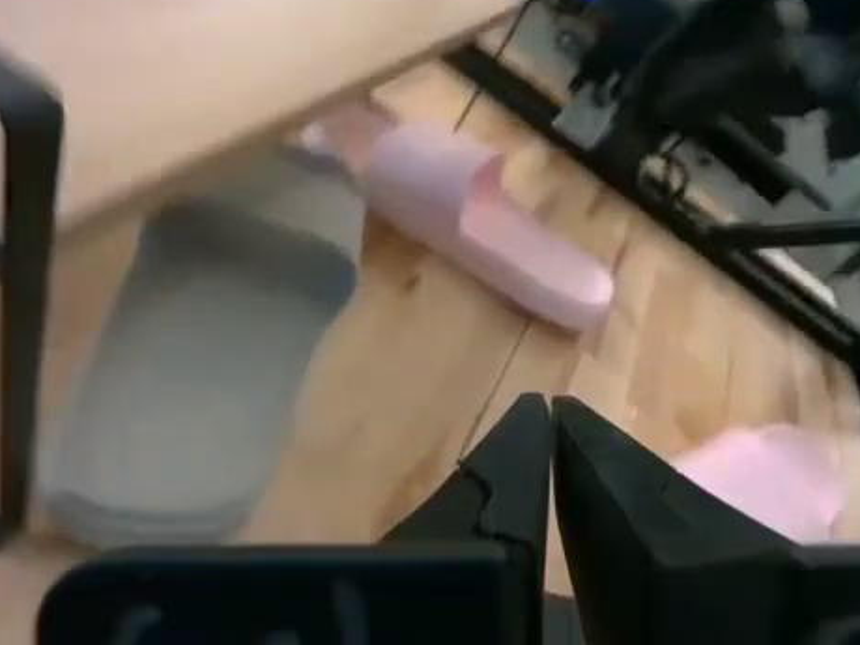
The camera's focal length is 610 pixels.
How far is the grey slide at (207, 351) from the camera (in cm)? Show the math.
Actual size: about 9.3 cm
Edge pixels: (110, 310), (299, 390)
Apparent size = sqrt((299 - 110)^2 + (390 - 310)^2) = 205 px
Depth = focal length * actual size / apparent size = 610 * 9.3 / 205 = 27.7 cm
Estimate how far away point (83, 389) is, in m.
0.248
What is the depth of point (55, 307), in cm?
26.5
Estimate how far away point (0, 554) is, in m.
0.202
